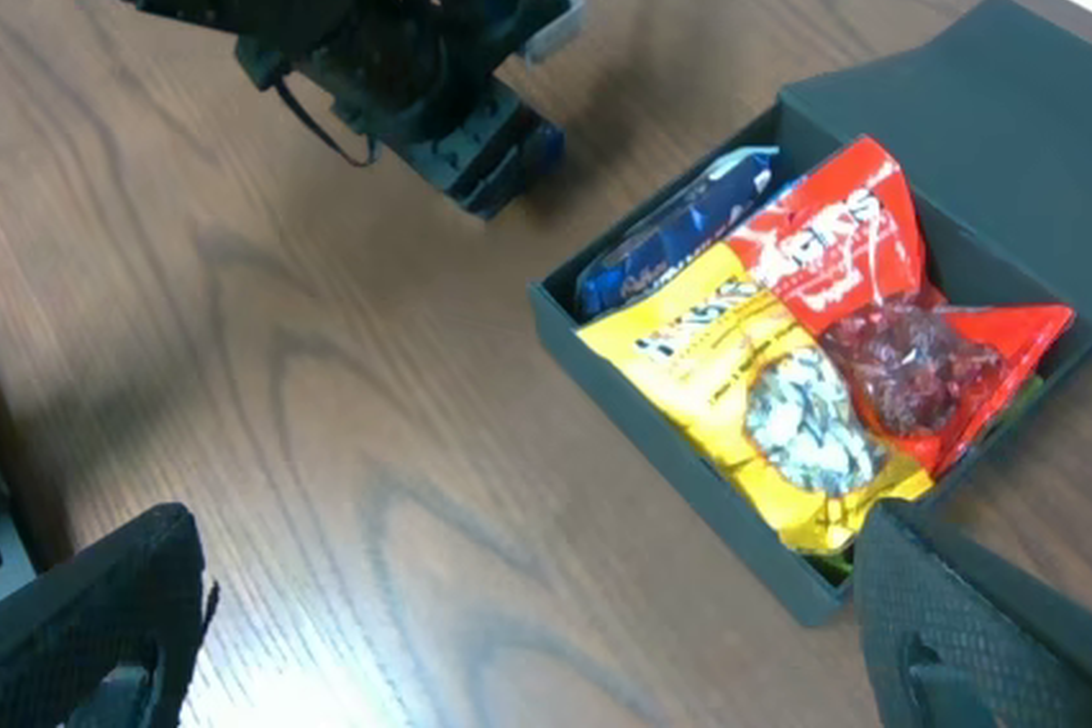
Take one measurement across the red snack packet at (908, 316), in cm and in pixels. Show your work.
True size ≈ 14.7 cm
Opposite edges: (776, 201), (1009, 403)
Size in pixels = √((1009 − 776)² + (403 − 201)²) = 308 px
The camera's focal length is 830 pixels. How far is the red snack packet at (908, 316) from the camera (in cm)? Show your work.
Depth = focal length × true size / size in pixels = 830 × 14.7 / 308 = 39.6 cm
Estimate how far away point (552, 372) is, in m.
0.482
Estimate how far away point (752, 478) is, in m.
0.376
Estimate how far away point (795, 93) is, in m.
0.465
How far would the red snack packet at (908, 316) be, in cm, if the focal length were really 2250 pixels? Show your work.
Depth = focal length × true size / size in pixels = 2250 × 14.7 / 308 = 107.4 cm
